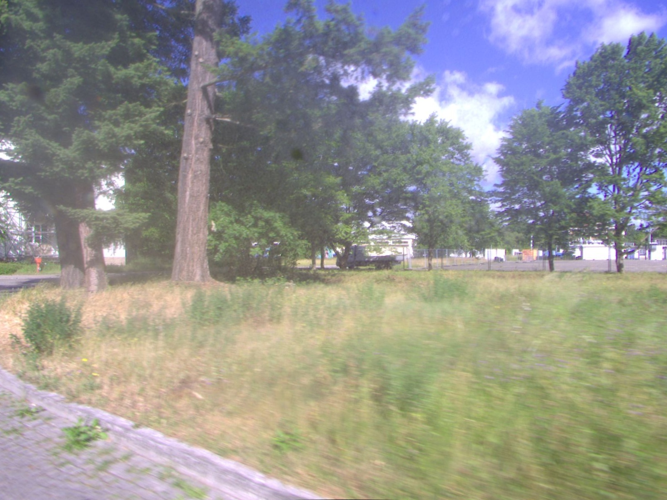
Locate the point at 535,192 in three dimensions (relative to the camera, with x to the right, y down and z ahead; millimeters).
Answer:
(10864, -2984, 21754)

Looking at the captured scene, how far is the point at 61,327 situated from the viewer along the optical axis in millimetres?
5616

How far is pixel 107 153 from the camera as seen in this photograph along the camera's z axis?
949 centimetres

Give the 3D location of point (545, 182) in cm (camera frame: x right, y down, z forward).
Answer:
(1080, -331, 2066)

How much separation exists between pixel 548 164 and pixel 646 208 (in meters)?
5.61

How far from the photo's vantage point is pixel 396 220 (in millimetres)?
32022

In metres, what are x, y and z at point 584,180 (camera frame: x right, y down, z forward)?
(13.67, -3.65, 21.98)

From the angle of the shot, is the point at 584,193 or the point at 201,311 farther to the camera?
the point at 584,193

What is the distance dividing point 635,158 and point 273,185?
19540mm

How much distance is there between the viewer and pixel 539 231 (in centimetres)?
2235

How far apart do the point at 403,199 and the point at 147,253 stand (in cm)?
4487

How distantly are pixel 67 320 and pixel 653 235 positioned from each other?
72.6 ft

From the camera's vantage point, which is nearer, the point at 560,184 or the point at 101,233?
the point at 101,233

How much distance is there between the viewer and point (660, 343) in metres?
4.49

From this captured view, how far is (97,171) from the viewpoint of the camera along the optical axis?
31.2ft

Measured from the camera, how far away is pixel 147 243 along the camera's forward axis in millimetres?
56811

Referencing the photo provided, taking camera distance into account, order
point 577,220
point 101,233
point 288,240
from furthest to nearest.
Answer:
point 577,220
point 288,240
point 101,233

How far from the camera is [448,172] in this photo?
27.9m

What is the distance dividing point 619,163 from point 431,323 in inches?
779

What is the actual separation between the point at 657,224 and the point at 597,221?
252 cm

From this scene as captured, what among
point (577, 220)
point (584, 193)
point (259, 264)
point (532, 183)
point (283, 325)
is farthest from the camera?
point (584, 193)

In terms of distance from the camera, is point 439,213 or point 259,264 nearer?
point 259,264

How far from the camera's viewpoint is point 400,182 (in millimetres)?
24217
